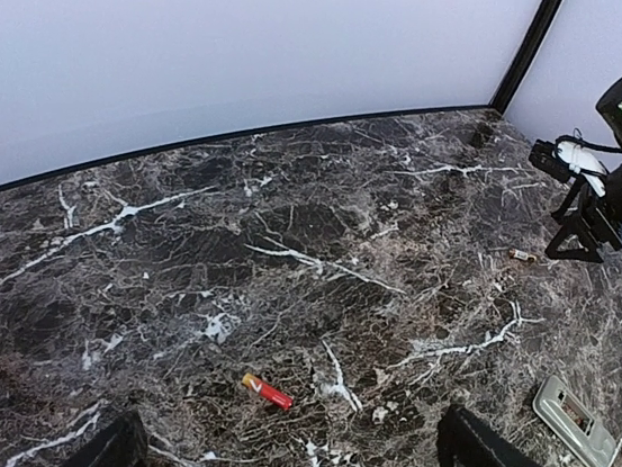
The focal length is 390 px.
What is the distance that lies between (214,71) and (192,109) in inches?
2.31

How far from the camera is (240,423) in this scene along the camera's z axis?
0.273m

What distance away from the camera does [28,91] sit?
321 mm

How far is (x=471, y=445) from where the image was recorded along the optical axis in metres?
0.076

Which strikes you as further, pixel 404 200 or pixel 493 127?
pixel 493 127

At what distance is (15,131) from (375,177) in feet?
1.487

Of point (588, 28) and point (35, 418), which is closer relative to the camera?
point (35, 418)

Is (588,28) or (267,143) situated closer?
(267,143)

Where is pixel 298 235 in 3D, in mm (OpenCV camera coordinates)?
(-13, 2, 406)

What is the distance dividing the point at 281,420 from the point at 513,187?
0.504 metres

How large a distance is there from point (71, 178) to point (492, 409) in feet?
1.696

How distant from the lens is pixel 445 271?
42.0cm

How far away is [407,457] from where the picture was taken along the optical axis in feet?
0.918

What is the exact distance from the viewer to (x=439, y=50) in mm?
594

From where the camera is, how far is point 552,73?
2.225 ft

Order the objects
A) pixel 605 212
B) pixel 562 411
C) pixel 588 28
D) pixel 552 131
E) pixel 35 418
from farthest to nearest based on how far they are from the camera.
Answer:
pixel 552 131
pixel 588 28
pixel 605 212
pixel 562 411
pixel 35 418

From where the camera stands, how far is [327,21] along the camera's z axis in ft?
1.495

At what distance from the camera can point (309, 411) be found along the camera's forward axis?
292 millimetres

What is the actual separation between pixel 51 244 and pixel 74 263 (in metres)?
0.040

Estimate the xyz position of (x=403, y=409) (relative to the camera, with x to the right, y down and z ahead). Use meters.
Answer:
(0.082, 0.153, 0.308)

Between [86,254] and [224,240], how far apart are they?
5.58 inches

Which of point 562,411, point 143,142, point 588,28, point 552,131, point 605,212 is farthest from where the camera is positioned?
point 552,131

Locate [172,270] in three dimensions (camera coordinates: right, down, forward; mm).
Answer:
(-130, 35, 346)
